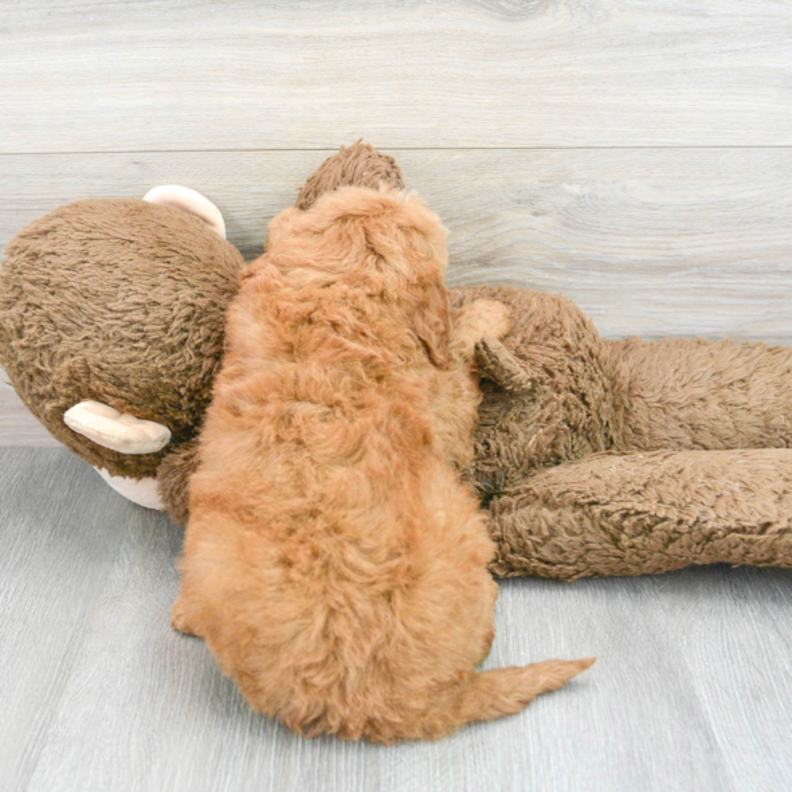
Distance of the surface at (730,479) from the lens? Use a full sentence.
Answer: The distance between the camera and the surface at (730,479) comes out to 59.4 cm.
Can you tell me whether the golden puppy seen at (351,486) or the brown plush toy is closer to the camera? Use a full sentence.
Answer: The nearer to the camera, of the golden puppy seen at (351,486) and the brown plush toy, is the golden puppy.
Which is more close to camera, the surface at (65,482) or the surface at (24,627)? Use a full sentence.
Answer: Of the two, the surface at (65,482) and the surface at (24,627), the one nearest the camera is the surface at (24,627).
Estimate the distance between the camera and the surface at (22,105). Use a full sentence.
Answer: By my estimate, the surface at (22,105) is 65.4 cm from the camera.
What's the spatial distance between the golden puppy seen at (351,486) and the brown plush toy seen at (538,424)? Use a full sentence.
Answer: The vector from the golden puppy seen at (351,486) to the brown plush toy seen at (538,424) has a length of 14.8 cm.
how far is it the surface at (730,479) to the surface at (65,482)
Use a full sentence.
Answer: The actual distance between the surface at (730,479) and the surface at (65,482) is close to 40.9 cm.
